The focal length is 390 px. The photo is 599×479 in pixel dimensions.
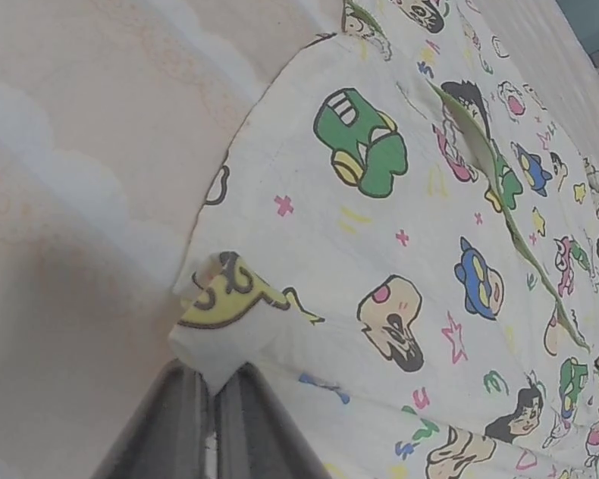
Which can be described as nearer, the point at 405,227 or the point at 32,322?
the point at 32,322

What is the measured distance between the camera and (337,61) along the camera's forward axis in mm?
162

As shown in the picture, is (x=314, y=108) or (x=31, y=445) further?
(x=314, y=108)

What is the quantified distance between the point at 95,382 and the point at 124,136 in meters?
0.070

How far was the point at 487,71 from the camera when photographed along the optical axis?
319 millimetres

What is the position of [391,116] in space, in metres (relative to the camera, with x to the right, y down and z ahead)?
(0.044, -0.055, 0.177)

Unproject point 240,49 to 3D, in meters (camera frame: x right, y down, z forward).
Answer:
(-0.022, -0.075, 0.144)

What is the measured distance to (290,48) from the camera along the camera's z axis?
163mm

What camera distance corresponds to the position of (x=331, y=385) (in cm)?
13.0

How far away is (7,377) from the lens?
0.250 ft

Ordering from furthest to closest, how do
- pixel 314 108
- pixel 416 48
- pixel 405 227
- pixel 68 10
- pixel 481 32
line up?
pixel 481 32 > pixel 416 48 > pixel 405 227 > pixel 314 108 > pixel 68 10

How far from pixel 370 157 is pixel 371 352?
0.250ft

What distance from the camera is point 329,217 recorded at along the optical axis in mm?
146

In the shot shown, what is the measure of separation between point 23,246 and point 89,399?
0.138 feet

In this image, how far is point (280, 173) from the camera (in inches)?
5.39

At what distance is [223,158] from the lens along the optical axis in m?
0.128

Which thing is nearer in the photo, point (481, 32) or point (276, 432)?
point (276, 432)

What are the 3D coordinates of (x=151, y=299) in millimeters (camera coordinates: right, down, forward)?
(-39, 17, 102)

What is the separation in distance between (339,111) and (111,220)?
102 millimetres

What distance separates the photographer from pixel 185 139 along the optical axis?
120 millimetres

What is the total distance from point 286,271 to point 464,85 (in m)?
0.186

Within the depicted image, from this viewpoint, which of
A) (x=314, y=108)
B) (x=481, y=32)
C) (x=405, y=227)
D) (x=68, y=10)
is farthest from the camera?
(x=481, y=32)

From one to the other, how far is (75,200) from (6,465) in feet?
0.232
